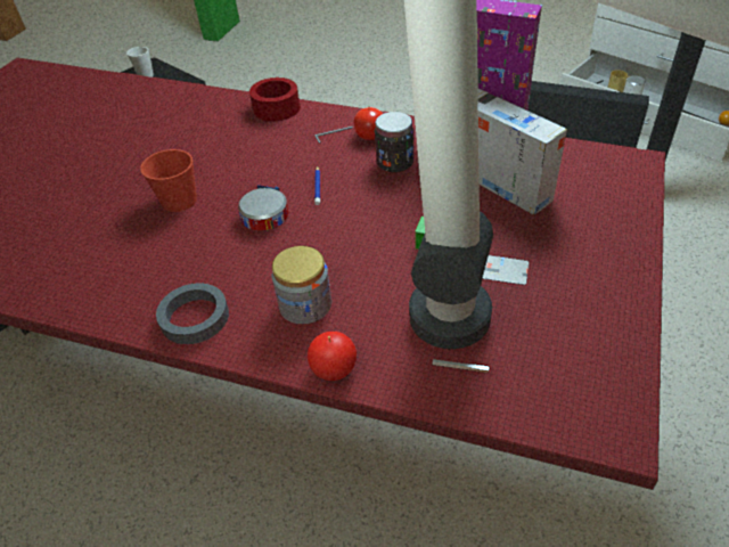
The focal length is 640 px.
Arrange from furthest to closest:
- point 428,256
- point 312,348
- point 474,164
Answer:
point 312,348 > point 428,256 > point 474,164

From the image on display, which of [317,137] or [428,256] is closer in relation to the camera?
[428,256]

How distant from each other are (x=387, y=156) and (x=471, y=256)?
17.71 inches

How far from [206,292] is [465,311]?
0.403m

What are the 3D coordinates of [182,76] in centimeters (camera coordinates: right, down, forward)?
(-58.4, -63.5, 209.4)

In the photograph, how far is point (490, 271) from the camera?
1027 millimetres

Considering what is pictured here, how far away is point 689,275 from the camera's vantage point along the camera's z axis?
191.4 centimetres

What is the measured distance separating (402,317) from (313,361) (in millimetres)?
174

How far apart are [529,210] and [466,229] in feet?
1.223

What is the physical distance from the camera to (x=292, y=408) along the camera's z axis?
1.674 m

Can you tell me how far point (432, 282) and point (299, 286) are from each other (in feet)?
0.645

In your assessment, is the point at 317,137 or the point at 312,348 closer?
the point at 312,348

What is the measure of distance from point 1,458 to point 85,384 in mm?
255

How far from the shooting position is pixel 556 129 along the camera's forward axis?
1.038 meters

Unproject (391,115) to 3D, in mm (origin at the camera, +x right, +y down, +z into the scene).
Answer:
(51, -298, 1201)

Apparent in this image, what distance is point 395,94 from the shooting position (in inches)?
108.97

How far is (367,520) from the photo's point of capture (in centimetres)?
145.0

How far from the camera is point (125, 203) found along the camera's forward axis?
1210 millimetres

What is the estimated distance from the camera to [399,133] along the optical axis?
1.167 meters

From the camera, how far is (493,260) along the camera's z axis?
1.045 m

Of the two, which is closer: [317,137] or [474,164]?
[474,164]

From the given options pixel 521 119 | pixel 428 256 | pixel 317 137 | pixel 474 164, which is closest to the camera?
pixel 474 164

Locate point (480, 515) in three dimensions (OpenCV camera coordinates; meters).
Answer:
(0.265, 0.553, 1.437)
